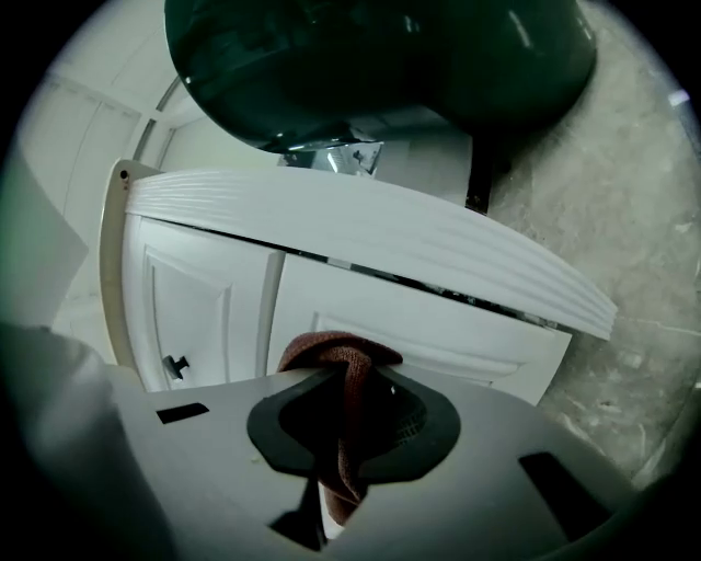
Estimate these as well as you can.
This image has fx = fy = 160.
The actual distance between the surface at column 232, row 253 and the reddish-brown fabric at column 334, row 357 is close to 101 millimeters.
The surface at column 275, row 162 lies at roughly 711 millimeters from the camera.
The reddish-brown fabric at column 334, row 357 has a depth from the camera of 94 millimeters.
The distance between the lens and the surface at column 360, row 348 is 97 millimeters.
